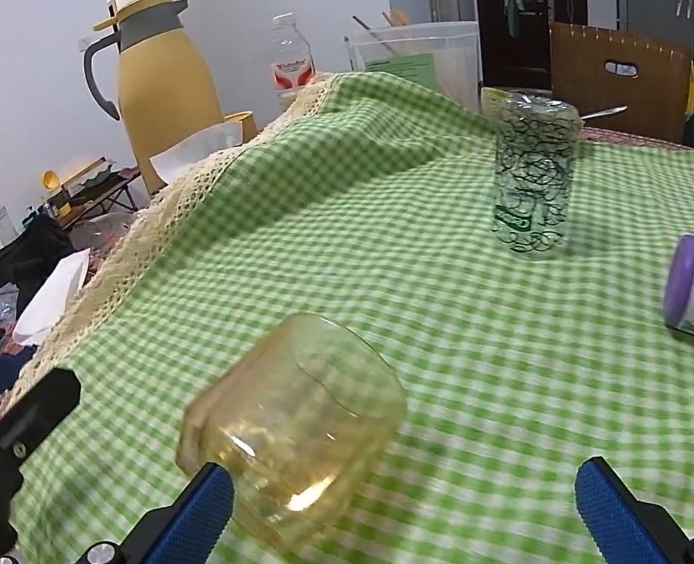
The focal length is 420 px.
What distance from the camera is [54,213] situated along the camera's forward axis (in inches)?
72.36

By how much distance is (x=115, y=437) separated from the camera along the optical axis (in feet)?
0.807

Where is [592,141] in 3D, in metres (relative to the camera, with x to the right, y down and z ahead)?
(0.344, -0.219, 0.510)

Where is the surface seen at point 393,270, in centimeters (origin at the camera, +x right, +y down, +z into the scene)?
(3.6, -0.9, 32.2)

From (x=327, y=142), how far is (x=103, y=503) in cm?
39.8

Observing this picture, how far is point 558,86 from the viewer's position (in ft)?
3.090

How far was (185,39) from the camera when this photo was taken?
0.466 metres

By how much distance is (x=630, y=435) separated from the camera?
170 millimetres

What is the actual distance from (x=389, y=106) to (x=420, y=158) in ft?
0.327

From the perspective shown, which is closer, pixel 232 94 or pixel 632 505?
pixel 632 505

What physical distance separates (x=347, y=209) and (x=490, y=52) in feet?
15.257

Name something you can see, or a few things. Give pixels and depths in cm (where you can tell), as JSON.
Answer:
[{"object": "patterned glass", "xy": [534, 175]}, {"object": "green checked tablecloth", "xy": [510, 409], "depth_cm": 20.3}, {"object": "yellow translucent cup", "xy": [296, 426], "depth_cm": 14.6}]

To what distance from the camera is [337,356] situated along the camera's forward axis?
165 mm

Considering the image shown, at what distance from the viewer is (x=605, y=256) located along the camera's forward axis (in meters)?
0.289

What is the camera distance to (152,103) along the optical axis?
1.518ft

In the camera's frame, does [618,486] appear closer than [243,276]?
Yes

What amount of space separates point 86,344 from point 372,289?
256 mm

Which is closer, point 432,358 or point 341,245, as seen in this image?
point 432,358
